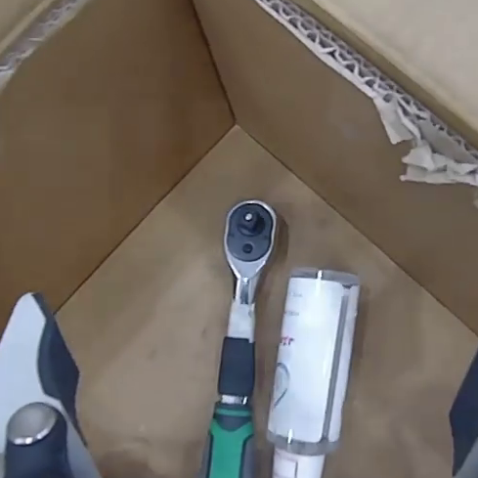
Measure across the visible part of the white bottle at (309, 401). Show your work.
Real size ≈ 3.8 cm
Opposite edges: (270, 396), (342, 406)
Size in the image = sqrt((342 - 270)^2 + (406 - 396)^2) = 73 px
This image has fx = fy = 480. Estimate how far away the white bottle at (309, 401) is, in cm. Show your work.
Depth = focal length * real size / size in the image = 480 * 3.8 / 73 = 25.0 cm
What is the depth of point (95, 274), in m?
0.29
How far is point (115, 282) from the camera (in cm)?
29.1
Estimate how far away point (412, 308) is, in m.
0.28
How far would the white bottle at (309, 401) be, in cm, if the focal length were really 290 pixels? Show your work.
Depth = focal length * real size / size in the image = 290 * 3.8 / 73 = 15.1 cm
